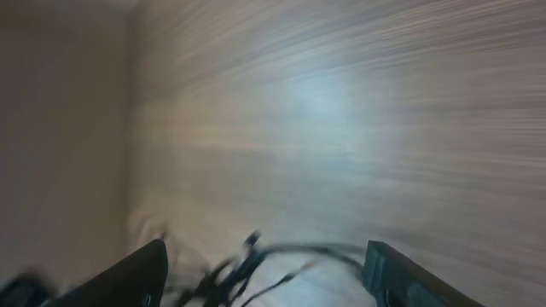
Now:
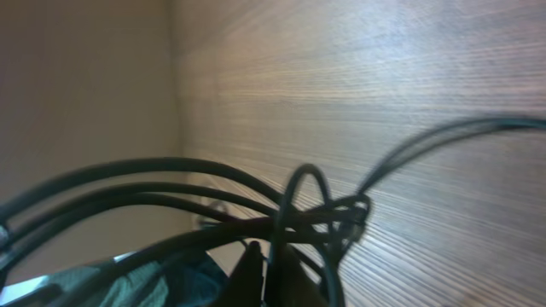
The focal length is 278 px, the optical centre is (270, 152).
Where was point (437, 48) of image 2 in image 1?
[296, 124]
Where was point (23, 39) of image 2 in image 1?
out of view
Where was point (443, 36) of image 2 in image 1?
[299, 118]
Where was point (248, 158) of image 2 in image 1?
[185, 193]
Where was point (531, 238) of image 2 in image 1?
[338, 229]
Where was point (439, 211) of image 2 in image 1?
[301, 220]
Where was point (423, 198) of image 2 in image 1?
[293, 213]
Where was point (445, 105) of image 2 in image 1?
[301, 156]
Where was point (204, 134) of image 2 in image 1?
[148, 174]
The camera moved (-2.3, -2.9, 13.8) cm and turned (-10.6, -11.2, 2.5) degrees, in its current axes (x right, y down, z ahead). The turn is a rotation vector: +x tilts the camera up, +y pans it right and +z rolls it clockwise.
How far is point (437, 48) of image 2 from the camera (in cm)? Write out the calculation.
In image 1: (296, 124)
Lens distortion: small
Corrected for the turn = (296, 124) rotated by (10.6, 11.2, -2.5) degrees = (352, 66)
Parallax in x = 352 - 437 = -85 px
Pixels from centre = 352 - 270 = 82 px
Depth = (focal length · move right - pixels from centre · move ahead) / parallax = (278 · (-2.3) - 82 · 13.8) / (-85) = (-639.4 - 1131.6) / (-85) = -1771 / (-85) = 20.8 cm
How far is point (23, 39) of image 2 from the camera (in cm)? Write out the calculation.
In image 1: out of view, so can't triangulate
Depth ≈ 56.6 cm
